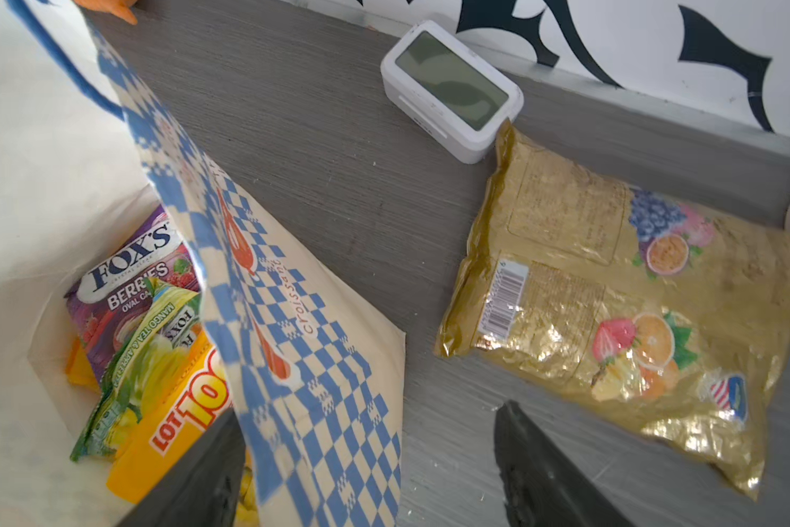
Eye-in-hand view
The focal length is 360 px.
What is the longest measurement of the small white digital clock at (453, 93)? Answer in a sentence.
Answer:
At full length, the small white digital clock at (453, 93) measures close to 13.1 cm.
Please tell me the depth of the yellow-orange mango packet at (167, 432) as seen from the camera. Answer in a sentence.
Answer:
Measured from the camera, the yellow-orange mango packet at (167, 432) is 20.2 cm away.
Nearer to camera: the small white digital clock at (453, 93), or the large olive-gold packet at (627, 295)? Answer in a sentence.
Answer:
Of the small white digital clock at (453, 93) and the large olive-gold packet at (627, 295), the lower depth value goes to the large olive-gold packet.
